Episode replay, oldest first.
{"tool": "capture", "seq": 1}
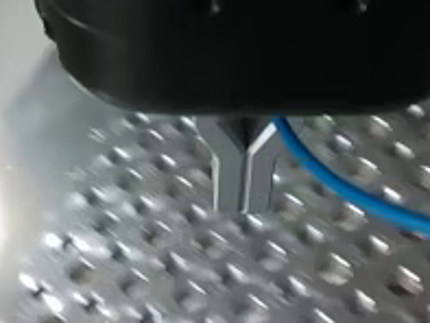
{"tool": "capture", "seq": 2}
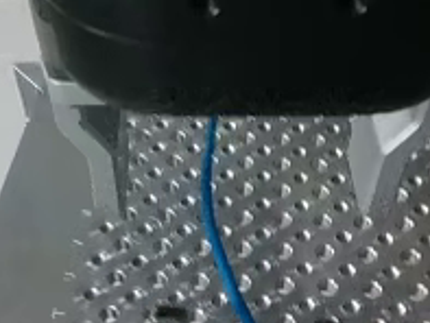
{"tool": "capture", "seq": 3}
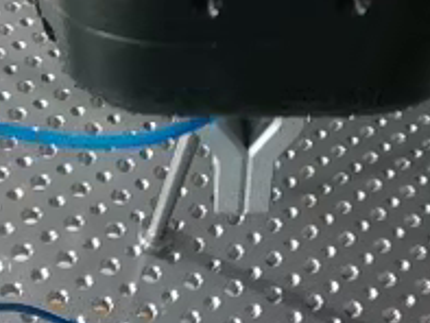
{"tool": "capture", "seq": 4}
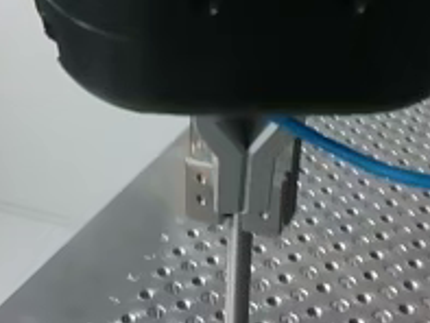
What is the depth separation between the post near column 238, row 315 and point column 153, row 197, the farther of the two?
19.9 centimetres.

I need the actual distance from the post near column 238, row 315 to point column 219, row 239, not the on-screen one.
15.9 centimetres.

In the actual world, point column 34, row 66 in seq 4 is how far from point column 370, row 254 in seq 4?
121.1 centimetres.

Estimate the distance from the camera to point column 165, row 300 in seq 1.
21.1 centimetres.

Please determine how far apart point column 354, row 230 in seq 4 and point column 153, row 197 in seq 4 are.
12.4 centimetres.

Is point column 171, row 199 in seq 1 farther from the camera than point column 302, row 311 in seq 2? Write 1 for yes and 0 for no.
0

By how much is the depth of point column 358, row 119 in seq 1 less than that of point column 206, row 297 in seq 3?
6.7 centimetres.

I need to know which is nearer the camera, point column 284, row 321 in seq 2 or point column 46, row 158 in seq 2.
Point column 284, row 321 in seq 2.

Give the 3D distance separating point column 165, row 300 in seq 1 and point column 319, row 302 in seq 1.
4.8 centimetres.

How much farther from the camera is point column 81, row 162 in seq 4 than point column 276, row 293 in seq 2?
120.7 centimetres.

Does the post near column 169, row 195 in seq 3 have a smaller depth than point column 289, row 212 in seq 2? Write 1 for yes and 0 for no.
1

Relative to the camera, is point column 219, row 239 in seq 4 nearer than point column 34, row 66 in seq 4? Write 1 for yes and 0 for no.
1

